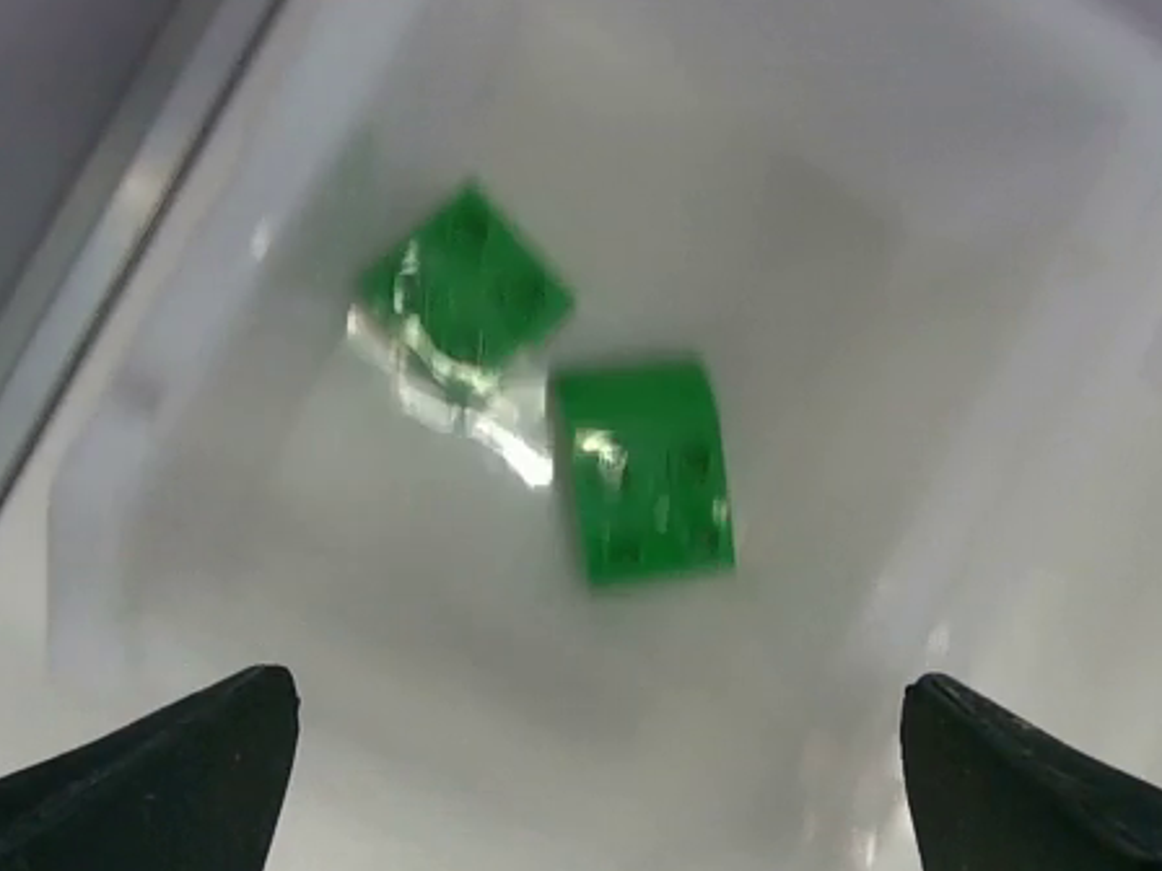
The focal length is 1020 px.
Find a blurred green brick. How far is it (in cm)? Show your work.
Location: (644, 473)
Edge pixels: (626, 363), (652, 580)
Size in the image = sqrt((652 - 626)^2 + (580 - 363)^2) = 219 px
True size ≈ 4.7 cm
Distance from the camera = focal length * true size / size in the image = 1020 * 4.7 / 219 = 21.9 cm
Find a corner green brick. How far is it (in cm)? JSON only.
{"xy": [462, 273], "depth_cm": 20.1}
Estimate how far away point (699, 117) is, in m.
0.221
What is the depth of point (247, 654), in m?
0.214
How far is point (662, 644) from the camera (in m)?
0.229
